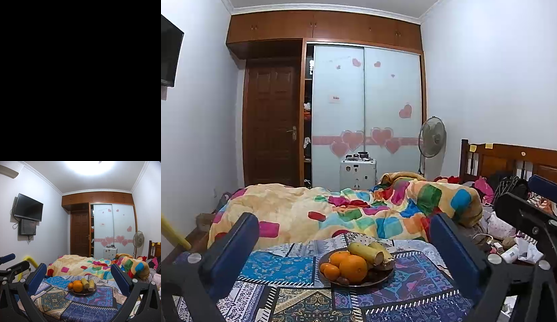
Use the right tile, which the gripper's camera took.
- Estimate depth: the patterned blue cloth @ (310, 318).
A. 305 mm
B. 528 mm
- A. 305 mm
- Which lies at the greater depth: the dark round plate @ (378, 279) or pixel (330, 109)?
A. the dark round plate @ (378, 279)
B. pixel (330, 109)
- B. pixel (330, 109)
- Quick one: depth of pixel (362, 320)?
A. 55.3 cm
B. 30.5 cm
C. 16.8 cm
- B. 30.5 cm
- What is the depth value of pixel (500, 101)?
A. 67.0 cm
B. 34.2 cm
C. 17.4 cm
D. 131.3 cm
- D. 131.3 cm
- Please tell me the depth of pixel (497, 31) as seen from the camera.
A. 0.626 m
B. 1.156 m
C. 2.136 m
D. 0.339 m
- B. 1.156 m
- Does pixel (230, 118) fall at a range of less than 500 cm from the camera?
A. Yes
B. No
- A. Yes
